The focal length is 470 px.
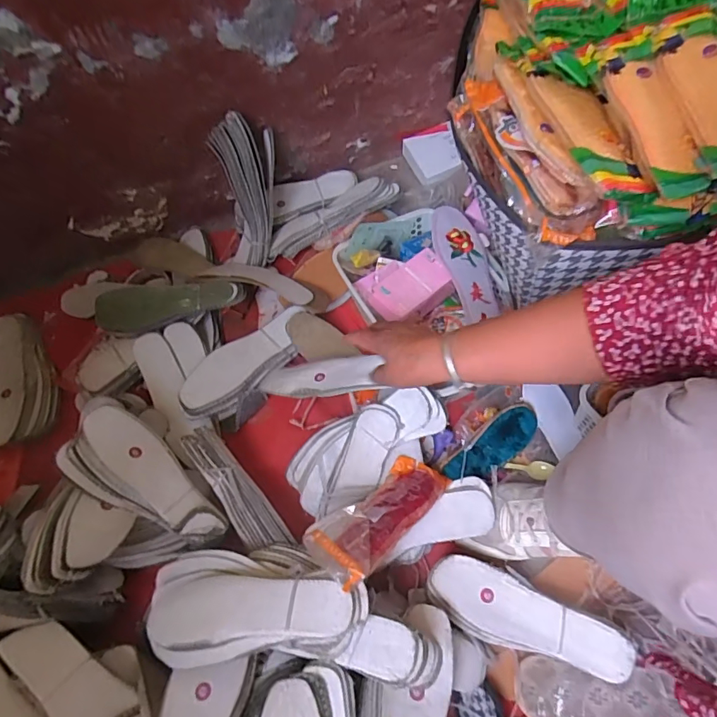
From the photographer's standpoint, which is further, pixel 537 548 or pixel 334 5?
pixel 334 5

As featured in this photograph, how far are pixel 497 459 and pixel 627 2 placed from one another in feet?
1.73

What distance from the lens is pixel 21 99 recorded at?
0.62 meters

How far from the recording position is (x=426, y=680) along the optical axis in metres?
0.48

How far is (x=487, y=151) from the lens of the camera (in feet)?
1.65

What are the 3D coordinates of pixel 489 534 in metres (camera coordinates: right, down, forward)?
(0.160, 0.216, 0.571)

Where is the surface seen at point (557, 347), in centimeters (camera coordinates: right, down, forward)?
(16.7, -0.9, 39.4)

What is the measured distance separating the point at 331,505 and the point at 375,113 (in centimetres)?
69.0

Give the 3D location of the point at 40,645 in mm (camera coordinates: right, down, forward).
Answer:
(-349, 315, 513)

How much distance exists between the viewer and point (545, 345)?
1.304 feet

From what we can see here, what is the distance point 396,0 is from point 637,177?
21.42 inches

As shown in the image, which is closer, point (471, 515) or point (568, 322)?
point (568, 322)

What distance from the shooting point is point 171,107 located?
2.315 feet

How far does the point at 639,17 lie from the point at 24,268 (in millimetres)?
934

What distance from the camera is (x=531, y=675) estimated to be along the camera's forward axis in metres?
0.53

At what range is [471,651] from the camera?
537 millimetres

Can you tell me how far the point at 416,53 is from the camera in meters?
0.79

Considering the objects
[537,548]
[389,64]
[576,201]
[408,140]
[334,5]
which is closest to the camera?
[576,201]

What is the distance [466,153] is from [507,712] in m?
0.63

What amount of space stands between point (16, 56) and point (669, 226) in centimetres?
76.5

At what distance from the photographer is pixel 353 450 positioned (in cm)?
61.4

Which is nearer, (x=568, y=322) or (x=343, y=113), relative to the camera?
(x=568, y=322)

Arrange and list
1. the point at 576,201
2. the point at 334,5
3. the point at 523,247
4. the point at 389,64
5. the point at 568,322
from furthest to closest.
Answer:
the point at 389,64
the point at 334,5
the point at 523,247
the point at 576,201
the point at 568,322
